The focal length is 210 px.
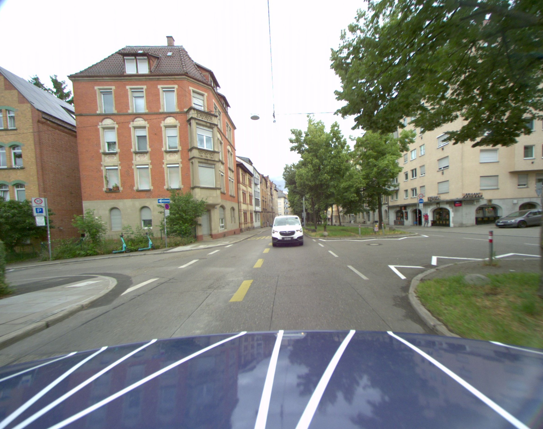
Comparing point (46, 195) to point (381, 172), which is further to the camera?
point (46, 195)

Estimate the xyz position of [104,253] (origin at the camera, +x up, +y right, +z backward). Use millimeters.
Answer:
(-2688, -11332, -14838)

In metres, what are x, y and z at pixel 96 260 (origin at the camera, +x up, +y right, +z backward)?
(-2.83, -10.67, -13.32)

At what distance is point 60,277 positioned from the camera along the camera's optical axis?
9.26 m

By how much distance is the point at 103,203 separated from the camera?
60.4 ft

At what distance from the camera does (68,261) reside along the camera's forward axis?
13753mm

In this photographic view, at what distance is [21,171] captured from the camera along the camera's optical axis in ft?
61.0

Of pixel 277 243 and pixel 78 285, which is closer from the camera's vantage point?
pixel 78 285

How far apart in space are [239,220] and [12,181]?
19.9m

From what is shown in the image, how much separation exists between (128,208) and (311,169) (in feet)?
51.0

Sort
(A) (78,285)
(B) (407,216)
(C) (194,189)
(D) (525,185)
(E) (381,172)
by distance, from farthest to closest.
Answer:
(B) (407,216)
(D) (525,185)
(C) (194,189)
(E) (381,172)
(A) (78,285)

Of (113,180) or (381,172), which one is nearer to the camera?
(381,172)

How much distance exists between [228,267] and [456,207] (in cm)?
2635

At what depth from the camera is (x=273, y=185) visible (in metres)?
77.4

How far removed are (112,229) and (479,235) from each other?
25.9m

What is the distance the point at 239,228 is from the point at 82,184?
1651cm

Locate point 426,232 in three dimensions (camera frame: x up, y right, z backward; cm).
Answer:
(-117, 981, -1287)

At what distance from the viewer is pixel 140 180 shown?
1855cm

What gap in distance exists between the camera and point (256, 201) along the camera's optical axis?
4071 centimetres

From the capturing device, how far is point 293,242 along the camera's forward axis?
11042 millimetres

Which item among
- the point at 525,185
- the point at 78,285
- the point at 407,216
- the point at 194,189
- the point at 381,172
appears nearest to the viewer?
the point at 78,285

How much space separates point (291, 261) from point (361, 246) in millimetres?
3204

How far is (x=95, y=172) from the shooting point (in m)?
18.4
